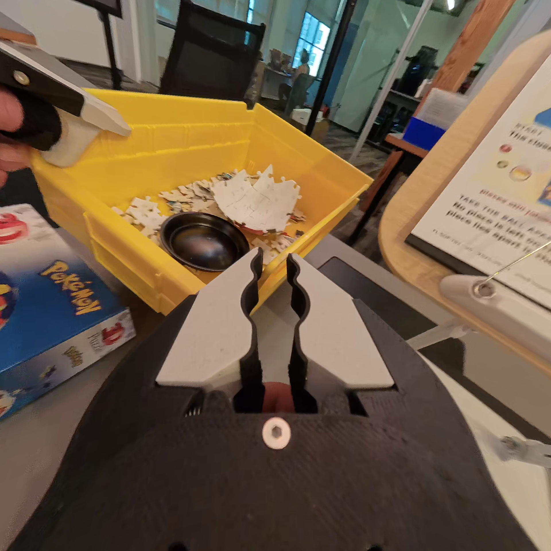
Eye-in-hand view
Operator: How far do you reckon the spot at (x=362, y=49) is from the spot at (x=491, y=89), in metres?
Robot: approximately 6.738 m
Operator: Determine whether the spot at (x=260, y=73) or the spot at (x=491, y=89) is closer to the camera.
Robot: the spot at (x=491, y=89)
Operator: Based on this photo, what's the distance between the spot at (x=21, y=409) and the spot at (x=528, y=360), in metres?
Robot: approximately 0.349 m
